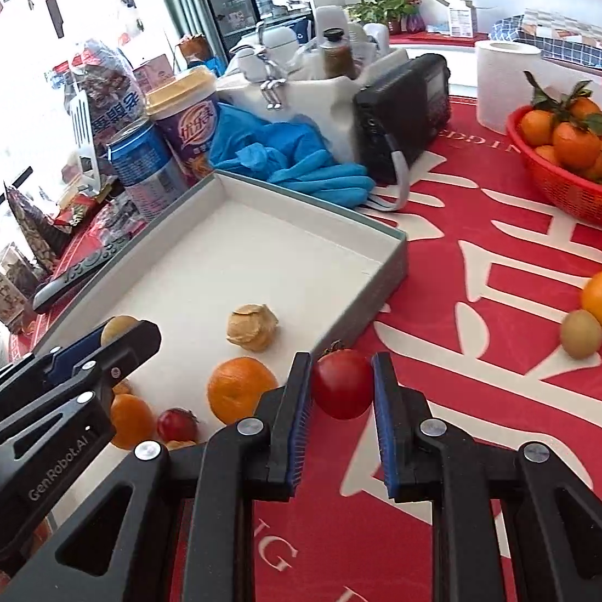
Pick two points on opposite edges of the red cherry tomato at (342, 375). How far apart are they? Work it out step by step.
Real size ≈ 2.6 cm
Endpoints: (342, 348), (342, 420)
Apparent size = 420 - 348 = 72 px
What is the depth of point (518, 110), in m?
0.249
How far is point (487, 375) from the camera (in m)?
0.162
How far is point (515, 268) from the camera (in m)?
0.204
